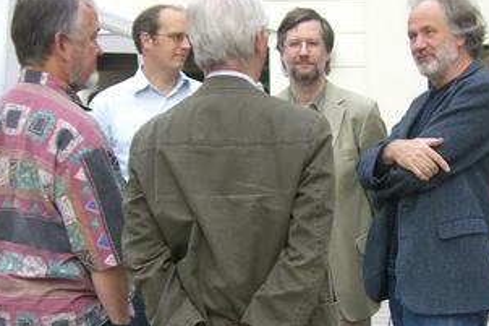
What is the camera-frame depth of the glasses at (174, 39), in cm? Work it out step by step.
Edge pixels: (154, 35), (190, 42)
Real size across the line of sight ≈ 13.4 cm
Size in the image = sqrt((190 - 154)^2 + (42 - 35)^2) = 37 px
Focal length ≈ 1140 px
Distance from the camera = focal length * real size / size in the image = 1140 * 13.4 / 37 = 412.9 cm
